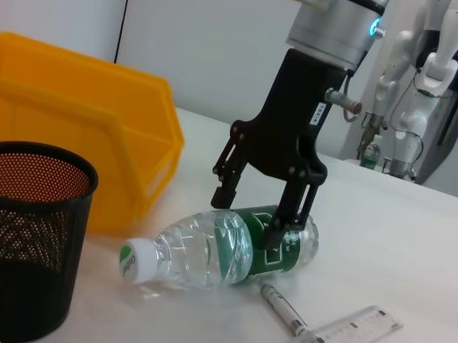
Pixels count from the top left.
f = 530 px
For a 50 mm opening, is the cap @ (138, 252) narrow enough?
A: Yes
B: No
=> A
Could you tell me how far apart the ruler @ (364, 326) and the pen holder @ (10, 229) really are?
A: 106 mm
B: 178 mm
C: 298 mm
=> C
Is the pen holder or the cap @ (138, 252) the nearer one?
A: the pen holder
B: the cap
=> A
